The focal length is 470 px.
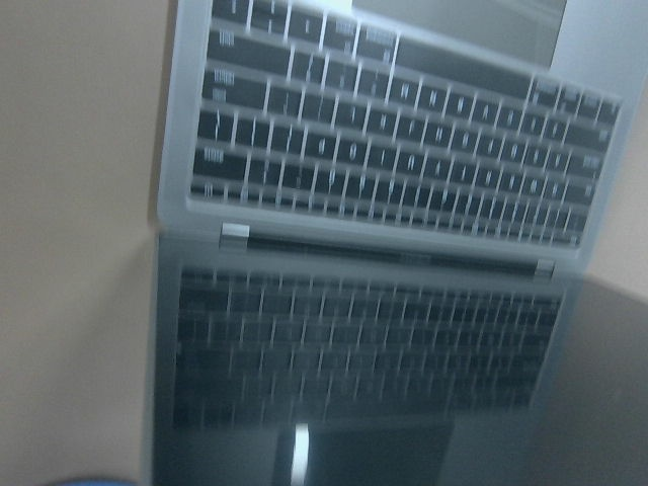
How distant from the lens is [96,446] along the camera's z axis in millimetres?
276

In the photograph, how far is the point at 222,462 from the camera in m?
0.118

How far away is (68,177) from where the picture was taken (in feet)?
0.769

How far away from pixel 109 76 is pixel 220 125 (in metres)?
0.056

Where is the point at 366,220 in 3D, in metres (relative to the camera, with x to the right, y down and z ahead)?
(0.025, -0.015, 0.283)

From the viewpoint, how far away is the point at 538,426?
16.2cm

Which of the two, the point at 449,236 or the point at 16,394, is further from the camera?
the point at 449,236

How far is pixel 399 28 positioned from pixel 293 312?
0.169 m

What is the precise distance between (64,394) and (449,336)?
0.694 ft

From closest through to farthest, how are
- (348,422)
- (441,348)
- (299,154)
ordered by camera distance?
(348,422), (441,348), (299,154)

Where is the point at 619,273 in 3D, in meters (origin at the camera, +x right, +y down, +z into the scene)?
(0.237, 0.023, 0.377)

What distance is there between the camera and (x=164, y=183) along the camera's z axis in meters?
0.242

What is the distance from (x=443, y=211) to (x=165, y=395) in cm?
21.4

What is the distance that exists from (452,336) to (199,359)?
11.2cm

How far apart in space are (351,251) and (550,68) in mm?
171

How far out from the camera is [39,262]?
24.0cm

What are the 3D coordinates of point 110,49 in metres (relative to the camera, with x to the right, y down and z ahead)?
(-0.102, -0.094, 0.225)

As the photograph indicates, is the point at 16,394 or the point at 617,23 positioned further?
the point at 617,23

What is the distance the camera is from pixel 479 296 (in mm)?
268

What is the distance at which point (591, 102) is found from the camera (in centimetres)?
31.4

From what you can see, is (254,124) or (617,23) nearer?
(254,124)

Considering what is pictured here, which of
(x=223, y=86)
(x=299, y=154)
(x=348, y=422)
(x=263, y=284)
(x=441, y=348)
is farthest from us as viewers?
(x=299, y=154)

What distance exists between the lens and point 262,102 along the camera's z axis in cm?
24.6
